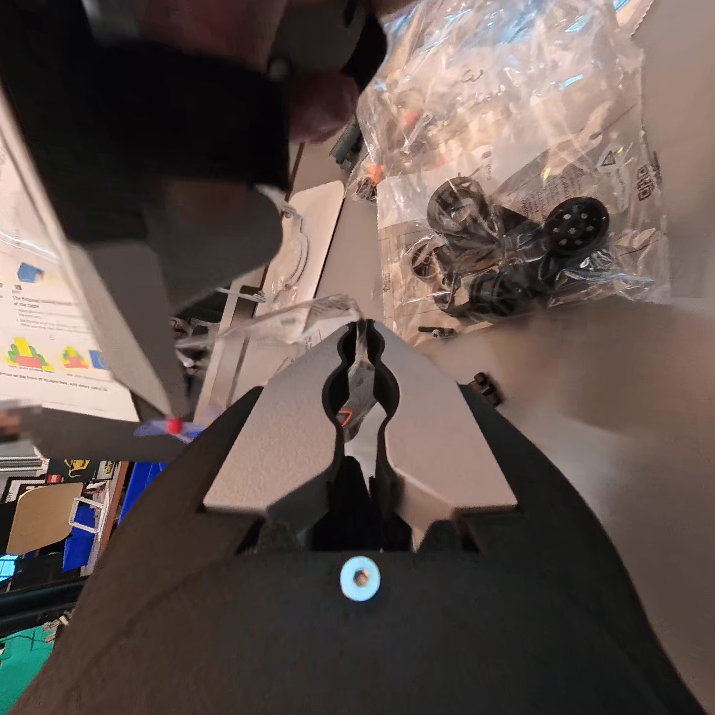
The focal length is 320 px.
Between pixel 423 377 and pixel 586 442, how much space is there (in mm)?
137

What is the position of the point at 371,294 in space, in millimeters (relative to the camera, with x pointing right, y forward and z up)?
(16, 334, 65)

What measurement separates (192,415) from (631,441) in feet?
0.69

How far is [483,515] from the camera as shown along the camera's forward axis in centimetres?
6.2

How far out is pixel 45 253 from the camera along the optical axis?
0.34 metres

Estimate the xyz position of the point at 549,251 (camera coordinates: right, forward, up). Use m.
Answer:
(0.110, 0.179, 0.060)

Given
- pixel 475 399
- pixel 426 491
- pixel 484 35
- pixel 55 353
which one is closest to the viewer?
pixel 426 491

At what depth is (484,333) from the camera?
0.754 feet

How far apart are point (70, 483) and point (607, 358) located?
224.3 centimetres

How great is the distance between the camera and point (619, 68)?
0.19 meters

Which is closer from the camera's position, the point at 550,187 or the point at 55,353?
the point at 550,187

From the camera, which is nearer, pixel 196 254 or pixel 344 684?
pixel 344 684

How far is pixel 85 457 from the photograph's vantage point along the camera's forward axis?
47.2cm

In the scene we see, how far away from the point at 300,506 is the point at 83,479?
2.15 metres

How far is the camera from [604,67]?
0.657 feet

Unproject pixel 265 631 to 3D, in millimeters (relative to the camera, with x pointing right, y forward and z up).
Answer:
(-12, 44, -38)

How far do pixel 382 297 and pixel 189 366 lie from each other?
21.7 cm

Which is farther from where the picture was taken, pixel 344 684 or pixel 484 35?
pixel 484 35

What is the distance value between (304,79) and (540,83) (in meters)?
0.23

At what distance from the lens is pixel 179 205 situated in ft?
0.27

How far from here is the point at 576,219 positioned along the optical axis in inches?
6.70

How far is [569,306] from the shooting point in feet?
0.63

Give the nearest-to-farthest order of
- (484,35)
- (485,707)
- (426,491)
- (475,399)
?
(485,707) < (426,491) < (475,399) < (484,35)
